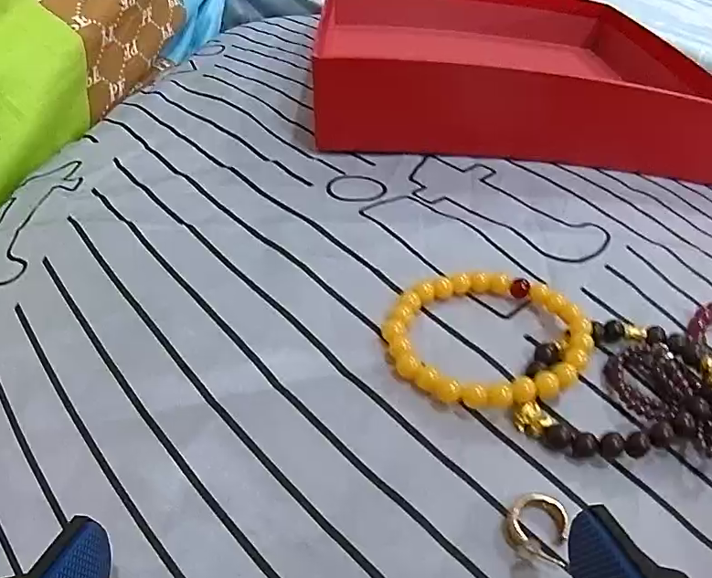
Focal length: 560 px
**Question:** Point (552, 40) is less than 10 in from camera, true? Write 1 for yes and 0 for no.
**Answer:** 0

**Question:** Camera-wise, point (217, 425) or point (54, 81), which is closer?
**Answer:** Point (217, 425)

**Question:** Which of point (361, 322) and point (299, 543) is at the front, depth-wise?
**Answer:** Point (299, 543)

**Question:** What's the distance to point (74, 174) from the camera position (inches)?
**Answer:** 10 in

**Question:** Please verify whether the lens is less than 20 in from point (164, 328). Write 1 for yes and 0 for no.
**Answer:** 1

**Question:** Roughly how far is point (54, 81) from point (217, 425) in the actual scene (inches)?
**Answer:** 9 in

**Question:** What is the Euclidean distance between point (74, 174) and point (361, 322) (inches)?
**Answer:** 7 in

